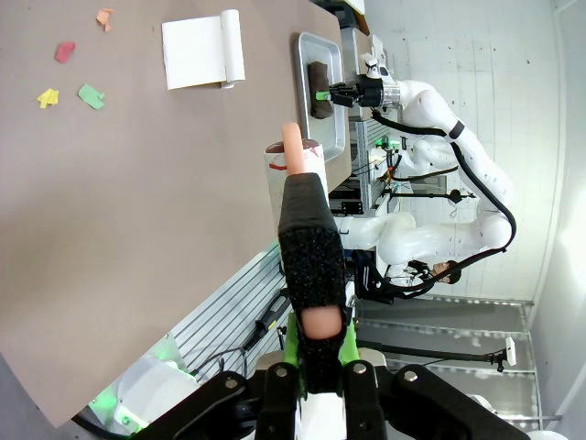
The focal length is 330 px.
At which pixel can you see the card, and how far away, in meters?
(197, 50), 0.414 meters

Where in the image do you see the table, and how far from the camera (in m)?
(136, 230), 0.399 m

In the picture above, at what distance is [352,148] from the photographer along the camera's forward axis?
2137 mm

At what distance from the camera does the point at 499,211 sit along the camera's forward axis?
32.41 inches

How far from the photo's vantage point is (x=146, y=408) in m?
0.479

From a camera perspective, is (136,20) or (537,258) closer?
(136,20)

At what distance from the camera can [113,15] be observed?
0.315 m

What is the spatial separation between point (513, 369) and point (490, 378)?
0.946ft

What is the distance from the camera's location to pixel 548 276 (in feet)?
10.633

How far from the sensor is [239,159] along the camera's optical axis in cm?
59.8

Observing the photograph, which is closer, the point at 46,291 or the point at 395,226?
the point at 46,291

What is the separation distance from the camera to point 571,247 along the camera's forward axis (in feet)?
8.693

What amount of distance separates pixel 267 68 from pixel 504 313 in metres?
4.245

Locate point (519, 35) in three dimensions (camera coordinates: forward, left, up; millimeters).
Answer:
(2587, -2442, 2058)

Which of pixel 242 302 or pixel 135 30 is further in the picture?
pixel 242 302

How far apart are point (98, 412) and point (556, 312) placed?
4.084m

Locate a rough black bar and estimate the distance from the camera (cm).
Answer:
(312, 238), 9.7 cm

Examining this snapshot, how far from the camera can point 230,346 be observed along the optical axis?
32.56 inches

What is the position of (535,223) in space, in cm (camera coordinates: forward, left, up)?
(326.0, -288.0, 1.8)

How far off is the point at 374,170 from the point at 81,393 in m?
2.112
